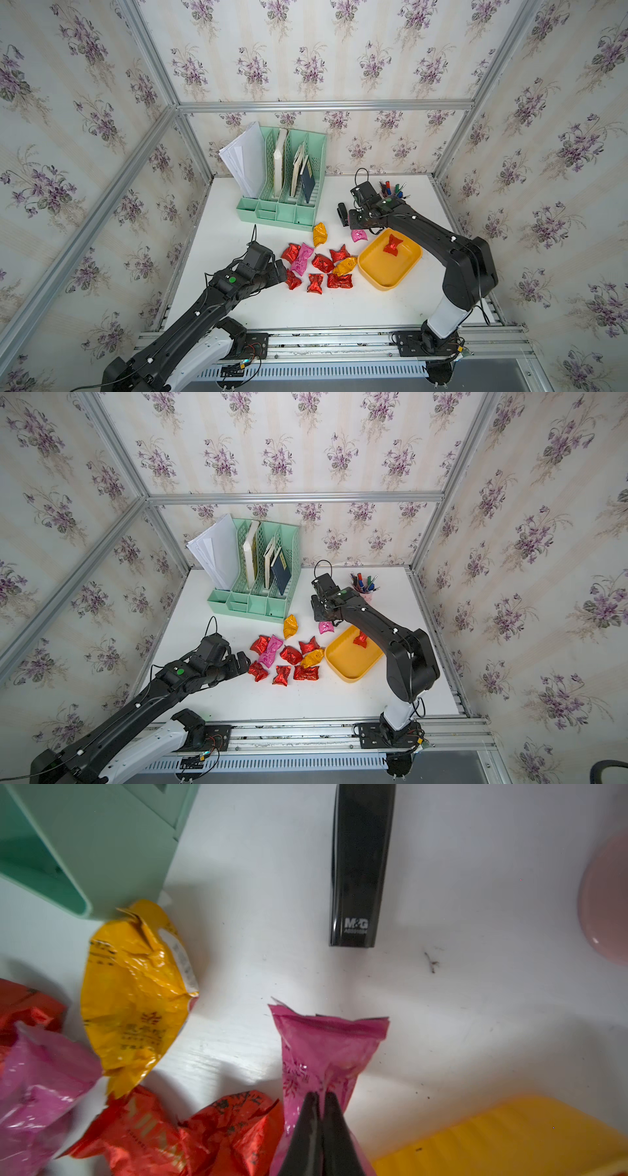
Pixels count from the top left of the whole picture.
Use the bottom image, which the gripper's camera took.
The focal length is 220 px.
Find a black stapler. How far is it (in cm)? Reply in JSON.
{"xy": [360, 865], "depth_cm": 11.7}
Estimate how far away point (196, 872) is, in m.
0.15
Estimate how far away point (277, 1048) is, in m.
0.17
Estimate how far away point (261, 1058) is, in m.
0.17
